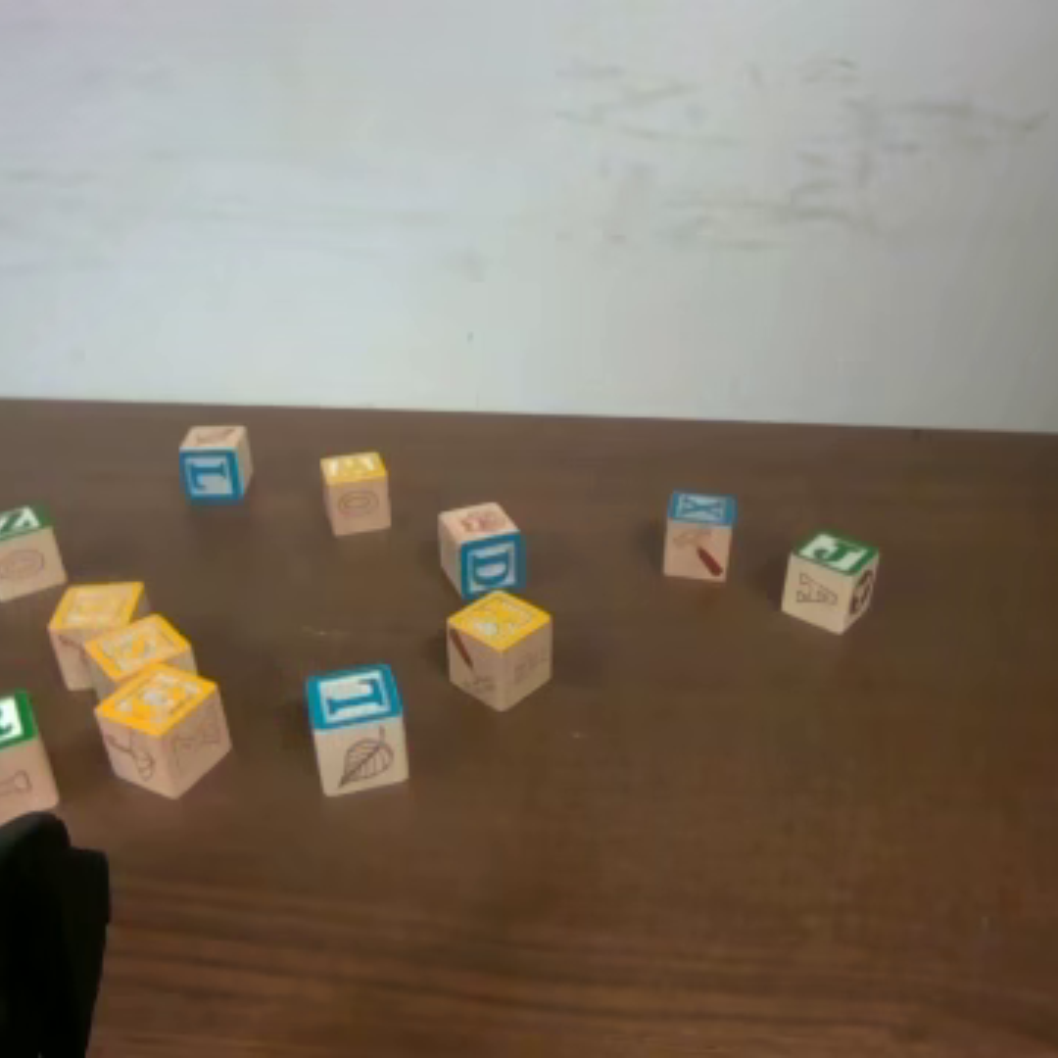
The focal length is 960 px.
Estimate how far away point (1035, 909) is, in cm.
29.6
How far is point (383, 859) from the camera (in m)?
0.309
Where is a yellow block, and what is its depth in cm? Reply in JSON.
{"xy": [166, 692], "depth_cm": 33.6}
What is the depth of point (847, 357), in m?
0.602
